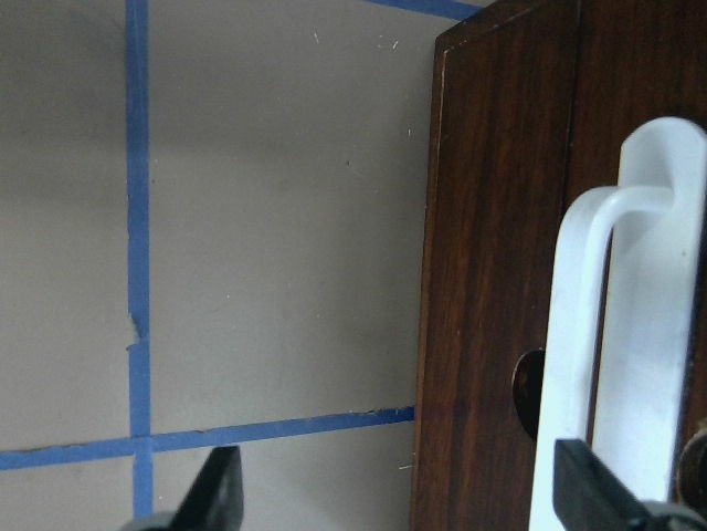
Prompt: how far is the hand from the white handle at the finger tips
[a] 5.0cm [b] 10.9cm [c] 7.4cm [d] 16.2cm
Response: b

